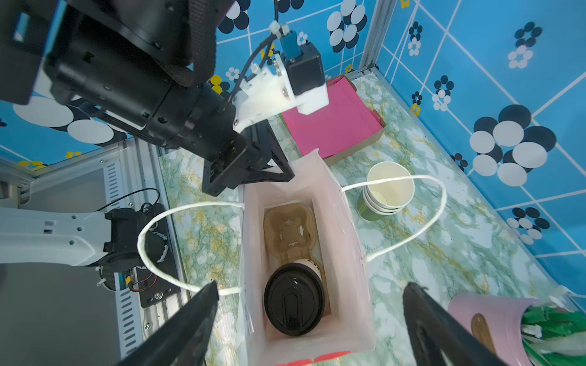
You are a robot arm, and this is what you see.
I need the bag located at [346, 221] lined up with the gripper without moving the gripper. Should I move it left or right, as it appears in the image? Left.
Seen from the camera, does the bag located at [346, 221] have to move closer or farther to get over to the cup holder located at [290, 227]? Farther.
Would shifting the cup holder located at [290, 227] to the right be the way to align it with the stationary gripper? Yes.
